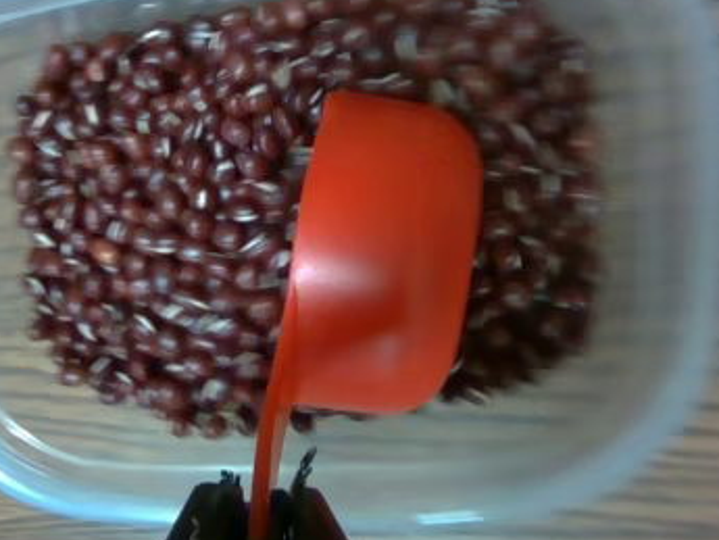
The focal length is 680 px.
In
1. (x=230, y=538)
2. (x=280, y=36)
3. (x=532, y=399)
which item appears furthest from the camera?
(x=532, y=399)

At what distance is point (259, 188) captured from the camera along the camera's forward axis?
0.149 meters

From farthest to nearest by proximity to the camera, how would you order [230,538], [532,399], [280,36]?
[532,399] > [280,36] > [230,538]

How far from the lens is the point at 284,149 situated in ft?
0.489

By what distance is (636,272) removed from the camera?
19.3 cm

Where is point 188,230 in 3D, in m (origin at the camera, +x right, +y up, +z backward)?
(-0.039, 0.009, -0.152)

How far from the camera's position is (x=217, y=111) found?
0.493 feet

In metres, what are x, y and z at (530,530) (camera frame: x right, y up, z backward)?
(0.053, -0.081, -0.218)

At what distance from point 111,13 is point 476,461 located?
16.7cm

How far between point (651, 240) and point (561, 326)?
4.2 cm

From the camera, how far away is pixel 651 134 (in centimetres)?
18.2

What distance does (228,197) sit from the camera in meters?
0.151

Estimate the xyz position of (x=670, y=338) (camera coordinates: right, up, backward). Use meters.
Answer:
(0.085, -0.019, -0.197)

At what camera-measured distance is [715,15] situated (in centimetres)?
17.3

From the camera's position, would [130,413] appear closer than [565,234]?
No

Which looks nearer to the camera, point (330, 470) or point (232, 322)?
point (232, 322)

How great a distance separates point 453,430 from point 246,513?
13.6 centimetres

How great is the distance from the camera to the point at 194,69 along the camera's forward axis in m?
0.150

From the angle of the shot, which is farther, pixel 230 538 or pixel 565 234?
pixel 565 234

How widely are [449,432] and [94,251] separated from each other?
0.388 ft

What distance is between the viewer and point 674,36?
0.175m

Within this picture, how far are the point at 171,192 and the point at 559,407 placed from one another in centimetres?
12.8
